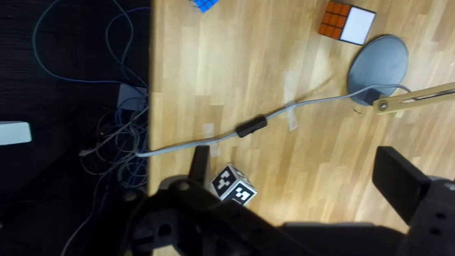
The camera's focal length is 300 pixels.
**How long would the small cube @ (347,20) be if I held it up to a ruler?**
~3.0 inches.

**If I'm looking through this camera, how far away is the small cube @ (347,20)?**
~18.6 inches.

